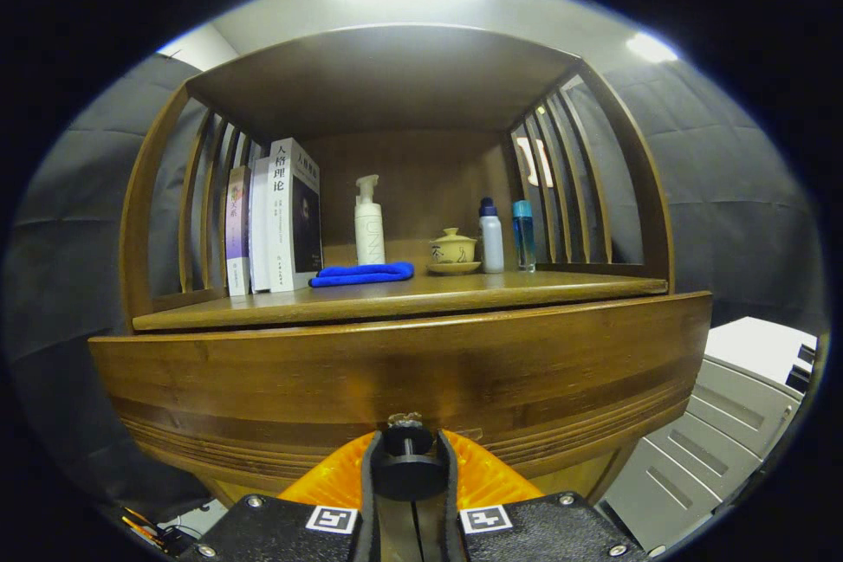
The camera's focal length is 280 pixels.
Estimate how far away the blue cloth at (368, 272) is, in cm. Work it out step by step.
Physical span ≈ 14.4 cm
Opposite edges: (311, 278), (413, 269)
Span in the image = √((413 − 311)² + (278 − 269)²) = 102 px
Depth = focal length × physical span ÷ span in the image = 280 × 14.4 ÷ 102 = 39.5 cm
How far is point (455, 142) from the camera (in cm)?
47.8
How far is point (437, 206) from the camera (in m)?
0.511
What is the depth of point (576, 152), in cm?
28.5
